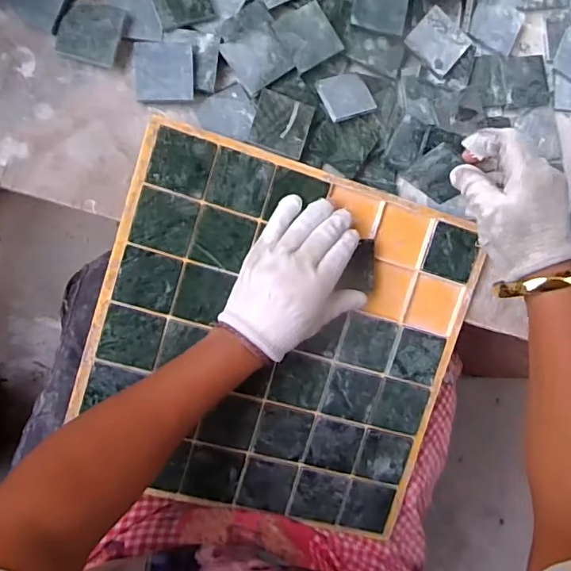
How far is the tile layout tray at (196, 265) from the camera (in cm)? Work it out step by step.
Edges: (102, 283), (438, 395)
Actual size ~ 31.6 cm
Size in pixels = sqrt((438 - 102)**2 + (395 - 283)**2) = 354 px
Focal length ~ 500 px
Distance from the camera = focal length * actual size / size in pixels = 500 * 31.6 / 354 = 44.6 cm
